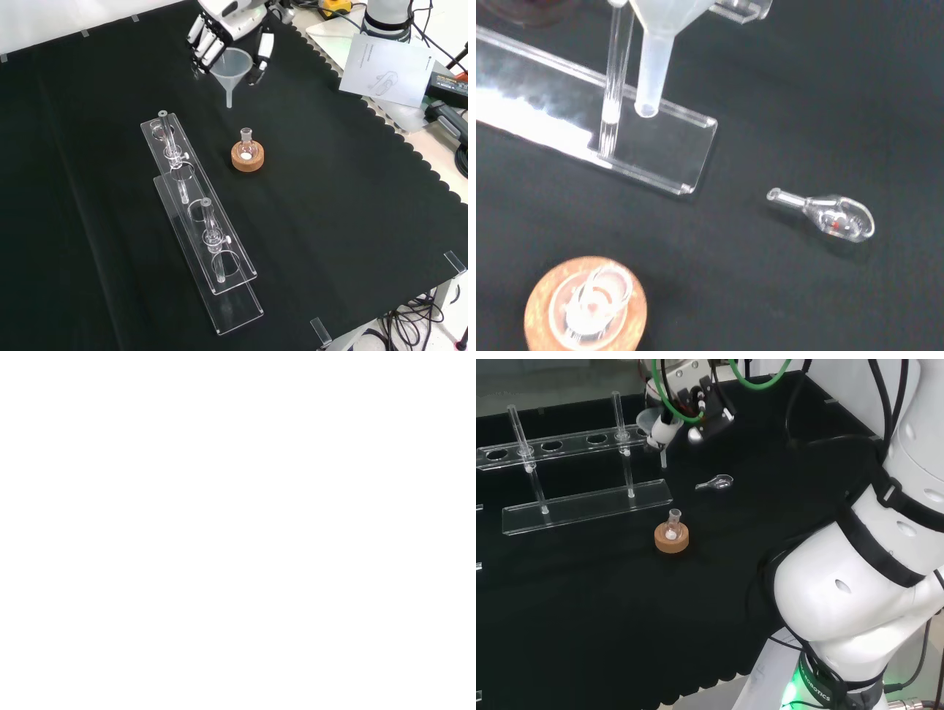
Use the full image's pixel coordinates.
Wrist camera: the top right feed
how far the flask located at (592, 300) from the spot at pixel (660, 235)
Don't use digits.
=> four inches
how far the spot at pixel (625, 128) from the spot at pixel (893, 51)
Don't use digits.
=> seventeen inches
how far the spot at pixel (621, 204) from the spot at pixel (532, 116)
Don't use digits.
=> five inches
